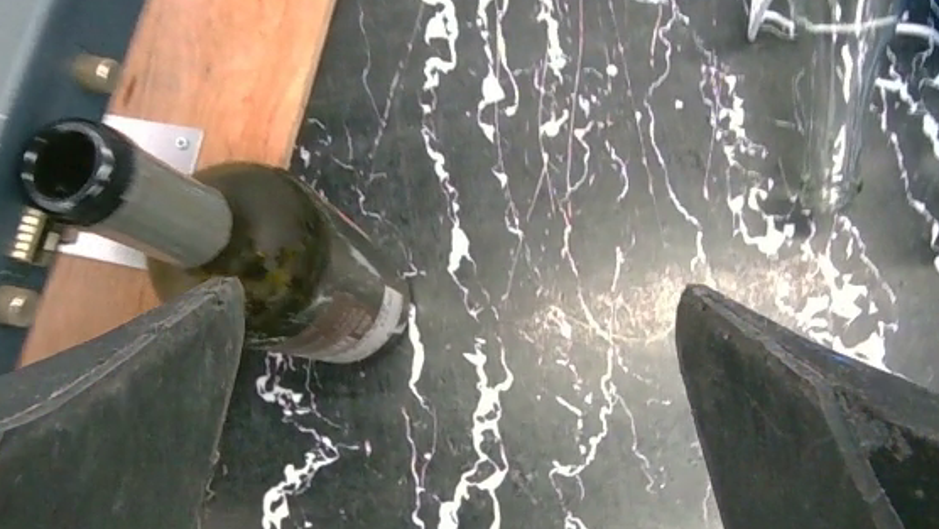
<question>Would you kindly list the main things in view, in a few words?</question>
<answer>Bottle, wooden board, clear glass object, gripper fingers</answer>
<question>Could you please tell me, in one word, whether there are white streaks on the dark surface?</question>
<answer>Yes</answer>
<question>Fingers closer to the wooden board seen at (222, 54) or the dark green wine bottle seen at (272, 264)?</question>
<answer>the dark green wine bottle</answer>
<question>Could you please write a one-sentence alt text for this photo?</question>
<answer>A dark green wine bottle stands on a black marbled surface beside a wooden board, with two gripper fingers in the foreground.</answer>
